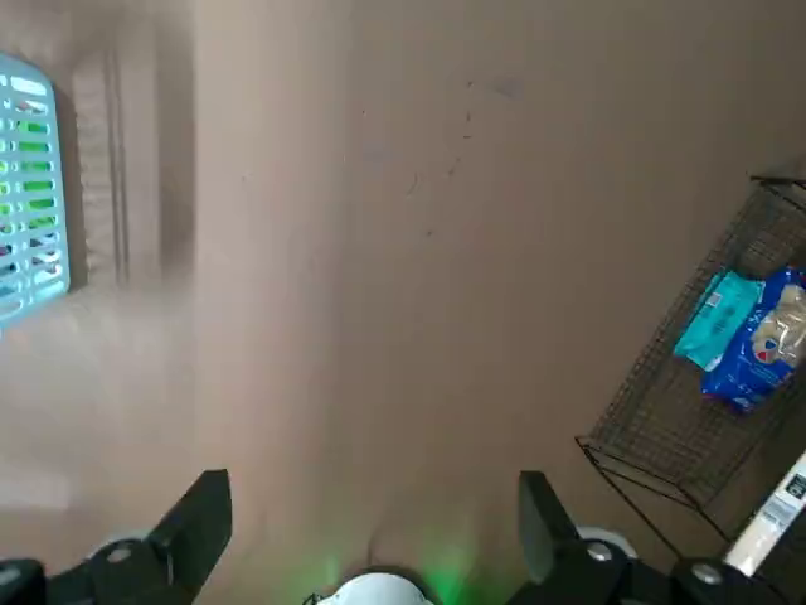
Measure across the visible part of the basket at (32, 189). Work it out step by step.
Physical size ≈ 24.6 cm
Edge pixels: (37, 67), (37, 305)
Apparent size = 305 - 67 = 238 px
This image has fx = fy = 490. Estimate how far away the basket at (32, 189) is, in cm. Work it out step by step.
Distance from the camera = focal length * physical size / apparent size = 490 * 24.6 / 238 = 50.6 cm
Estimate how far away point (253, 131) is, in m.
0.54
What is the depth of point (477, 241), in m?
0.59
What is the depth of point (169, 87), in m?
0.53
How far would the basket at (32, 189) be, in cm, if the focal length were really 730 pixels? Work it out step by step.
Distance from the camera = focal length * physical size / apparent size = 730 * 24.6 / 238 = 75.5 cm
